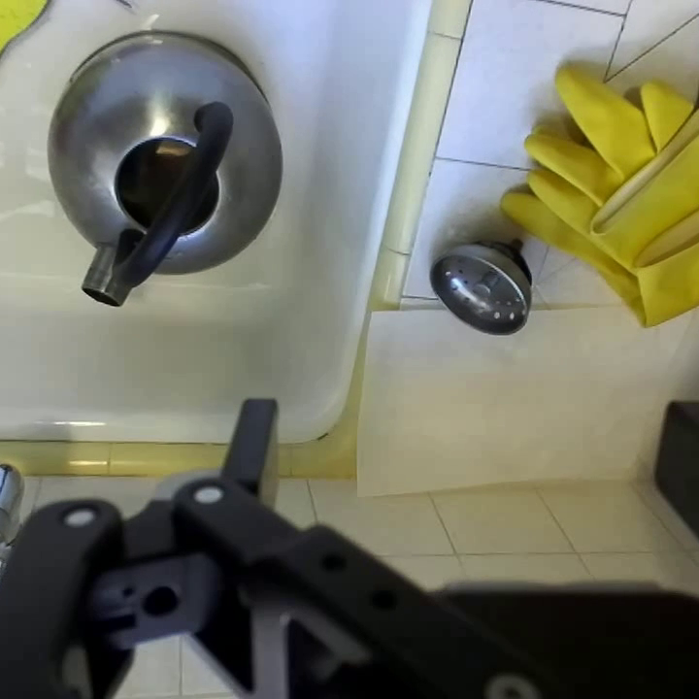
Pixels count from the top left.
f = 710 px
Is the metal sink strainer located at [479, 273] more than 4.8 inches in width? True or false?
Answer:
False
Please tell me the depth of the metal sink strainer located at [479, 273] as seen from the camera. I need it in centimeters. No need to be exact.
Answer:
Estimated at 52 centimeters.
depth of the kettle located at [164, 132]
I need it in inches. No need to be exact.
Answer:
20 inches or so.
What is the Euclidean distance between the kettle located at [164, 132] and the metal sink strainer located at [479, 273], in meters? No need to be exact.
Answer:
Looks like 0.25 meters.
